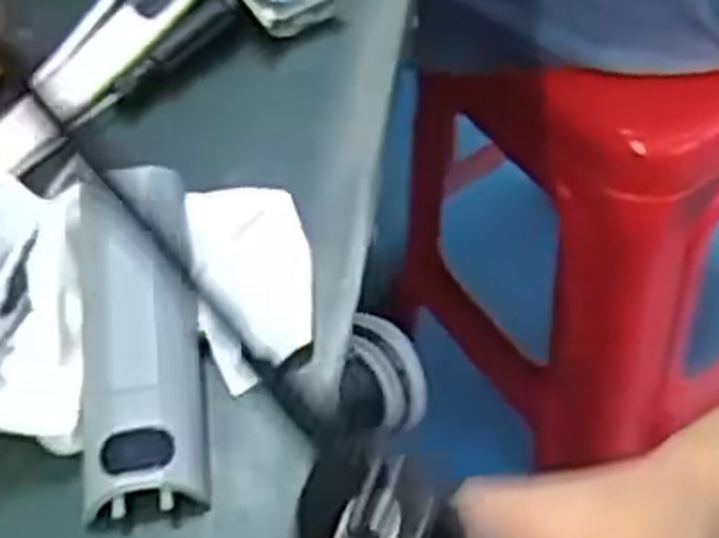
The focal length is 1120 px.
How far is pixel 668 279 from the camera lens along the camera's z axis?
2.811 feet

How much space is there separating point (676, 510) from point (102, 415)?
16.6 cm

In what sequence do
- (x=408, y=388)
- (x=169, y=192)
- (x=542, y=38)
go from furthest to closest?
(x=542, y=38) → (x=408, y=388) → (x=169, y=192)

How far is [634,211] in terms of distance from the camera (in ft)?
2.635

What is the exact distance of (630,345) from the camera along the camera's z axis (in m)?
0.907

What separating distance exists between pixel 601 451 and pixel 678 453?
639 mm

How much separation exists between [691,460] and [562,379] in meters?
0.609

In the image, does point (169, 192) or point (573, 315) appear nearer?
point (169, 192)

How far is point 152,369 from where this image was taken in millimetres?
318

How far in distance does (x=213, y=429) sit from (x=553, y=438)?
2.361 feet

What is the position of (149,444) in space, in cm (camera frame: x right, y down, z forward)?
(-5.7, 4.7, 30.7)

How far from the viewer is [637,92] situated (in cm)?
79.6

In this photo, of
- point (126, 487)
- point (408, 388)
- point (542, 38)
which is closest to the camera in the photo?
point (126, 487)

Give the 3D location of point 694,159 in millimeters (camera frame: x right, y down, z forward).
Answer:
(236, -77, 785)

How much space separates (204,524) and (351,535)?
0.073m

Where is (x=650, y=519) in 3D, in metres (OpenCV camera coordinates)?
(0.083, 0.072, 0.326)

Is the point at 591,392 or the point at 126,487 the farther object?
the point at 591,392

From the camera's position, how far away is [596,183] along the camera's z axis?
803 mm

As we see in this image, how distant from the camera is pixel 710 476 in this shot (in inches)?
13.28

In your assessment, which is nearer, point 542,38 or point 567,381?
point 542,38

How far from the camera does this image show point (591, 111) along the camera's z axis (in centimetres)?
79.8

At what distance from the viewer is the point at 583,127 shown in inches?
31.34

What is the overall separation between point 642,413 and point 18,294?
28.22 inches
